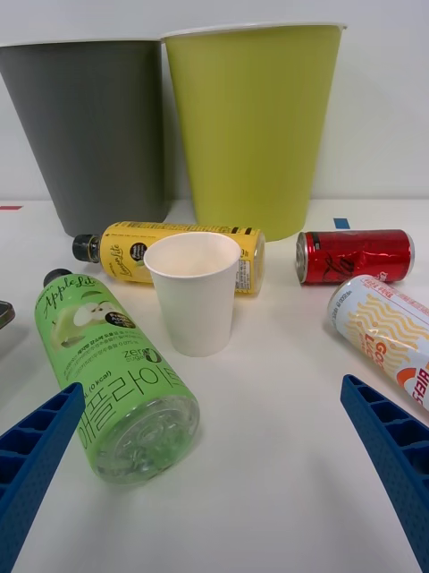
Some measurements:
direct distance the yellow-label bottle at pixel [133, 252]–the red can at pixel [356, 255]: 22 centimetres
the gray bin at pixel [89, 133] camera depth: 40 centimetres
lens-to-orange-and-white can at pixel [390, 333] distance: 23 centimetres
3D dist the light green bin at pixel [251, 126] to the white paper cup at pixel [192, 290]: 23 centimetres
which nearer the white paper cup at pixel [192, 290] vs the light green bin at pixel [251, 126]: The white paper cup
measured depth of the red can at pixel [356, 255]: 33 centimetres
camera distance difference the yellow-label bottle at pixel [133, 252] vs the green apple bottle at pixel [113, 375]: 16 centimetres
the surface at [130, 244] or the surface at [323, 520] farther away: The surface at [130, 244]
